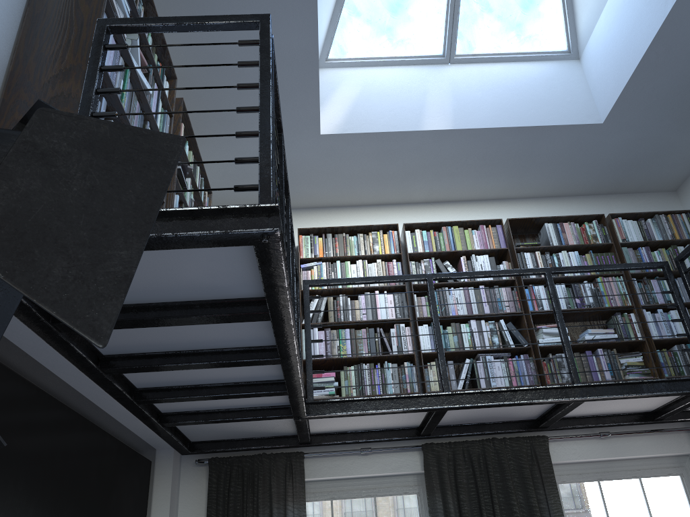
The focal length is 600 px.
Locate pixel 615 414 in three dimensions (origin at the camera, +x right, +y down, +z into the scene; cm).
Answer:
(205, 136, 452)

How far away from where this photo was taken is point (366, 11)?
15.6ft

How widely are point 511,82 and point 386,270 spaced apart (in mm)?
1853

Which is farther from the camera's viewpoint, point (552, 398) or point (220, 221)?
point (552, 398)

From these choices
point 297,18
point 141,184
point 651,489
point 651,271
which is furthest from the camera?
point 651,271

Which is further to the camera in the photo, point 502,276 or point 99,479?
point 502,276

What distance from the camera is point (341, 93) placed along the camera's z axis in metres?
4.80

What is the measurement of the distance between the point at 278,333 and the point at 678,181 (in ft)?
15.3

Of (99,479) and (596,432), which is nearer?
(99,479)

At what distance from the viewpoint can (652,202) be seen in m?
5.59

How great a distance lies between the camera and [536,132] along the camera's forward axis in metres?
4.74

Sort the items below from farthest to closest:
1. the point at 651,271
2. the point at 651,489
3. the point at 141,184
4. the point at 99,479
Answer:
the point at 651,271, the point at 651,489, the point at 99,479, the point at 141,184

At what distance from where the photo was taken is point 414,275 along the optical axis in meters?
4.12

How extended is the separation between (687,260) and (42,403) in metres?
4.85

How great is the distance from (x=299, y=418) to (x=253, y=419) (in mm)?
281

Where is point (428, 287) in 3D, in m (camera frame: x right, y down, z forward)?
(0.57, 0.36, 4.07)

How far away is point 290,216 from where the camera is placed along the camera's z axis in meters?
3.05

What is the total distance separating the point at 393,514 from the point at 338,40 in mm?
3681

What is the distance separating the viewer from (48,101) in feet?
6.61

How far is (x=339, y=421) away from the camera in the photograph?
13.5ft

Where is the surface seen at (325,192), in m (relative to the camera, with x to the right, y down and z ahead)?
(-0.17, -0.37, 5.28)

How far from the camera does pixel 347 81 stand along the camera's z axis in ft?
16.0

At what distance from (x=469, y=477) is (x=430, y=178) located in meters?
2.42
